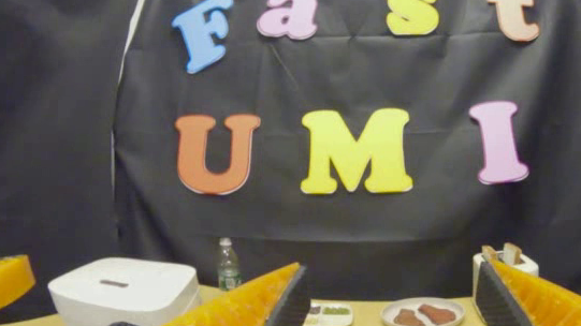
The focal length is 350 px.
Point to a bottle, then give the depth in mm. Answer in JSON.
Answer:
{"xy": [227, 265], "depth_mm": 871}

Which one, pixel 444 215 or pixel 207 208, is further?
pixel 207 208

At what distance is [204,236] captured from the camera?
1117 mm

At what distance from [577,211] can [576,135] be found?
0.300 metres

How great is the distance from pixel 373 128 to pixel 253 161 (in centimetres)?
41.5

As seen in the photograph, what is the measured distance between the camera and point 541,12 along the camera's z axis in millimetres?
946

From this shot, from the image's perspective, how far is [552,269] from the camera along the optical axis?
835 millimetres

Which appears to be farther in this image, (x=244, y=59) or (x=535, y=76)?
(x=244, y=59)

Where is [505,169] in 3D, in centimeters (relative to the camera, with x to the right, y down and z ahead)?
(65.4, 3.6, 91.0)

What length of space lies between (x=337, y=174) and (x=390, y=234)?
0.273 m

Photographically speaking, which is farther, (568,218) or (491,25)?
(491,25)

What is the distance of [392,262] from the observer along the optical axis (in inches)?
39.13

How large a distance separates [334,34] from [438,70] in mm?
405

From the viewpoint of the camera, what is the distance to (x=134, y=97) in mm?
1227

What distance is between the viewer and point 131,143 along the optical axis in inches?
46.87

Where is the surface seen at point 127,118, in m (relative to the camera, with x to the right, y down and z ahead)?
(-0.642, -0.171, 1.209)

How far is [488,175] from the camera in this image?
0.928 m

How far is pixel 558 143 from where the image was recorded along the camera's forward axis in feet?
2.864
